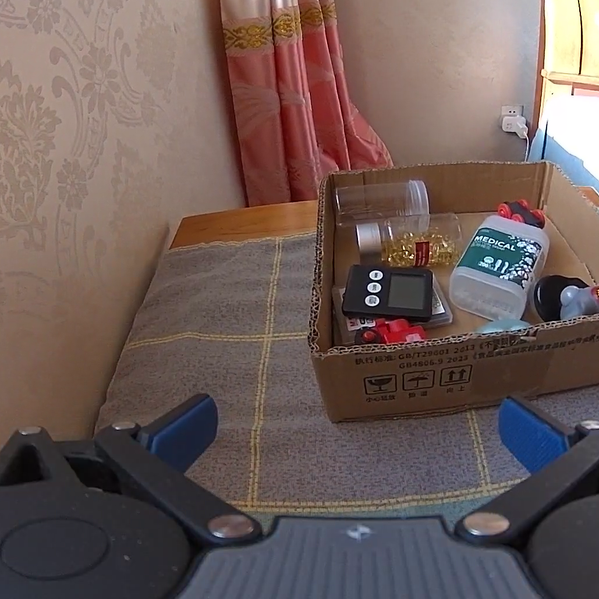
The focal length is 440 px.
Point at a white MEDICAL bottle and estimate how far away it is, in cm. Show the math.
Pixel: (500, 268)
Edge pixels: (462, 252), (535, 282)
Apparent size = √((535 - 462)² + (282 - 252)²) = 79 px
Real size ≈ 6.3 cm
Depth = focal length × real size / apparent size = 440 × 6.3 / 79 = 35.1 cm
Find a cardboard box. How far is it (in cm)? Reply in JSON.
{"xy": [479, 376], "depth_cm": 27.2}
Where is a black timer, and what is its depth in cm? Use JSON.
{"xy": [390, 291], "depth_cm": 34.2}
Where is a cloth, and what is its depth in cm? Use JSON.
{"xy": [224, 335], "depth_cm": 36.6}
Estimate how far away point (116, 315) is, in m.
0.377
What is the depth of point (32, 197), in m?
0.250
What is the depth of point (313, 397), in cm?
31.5
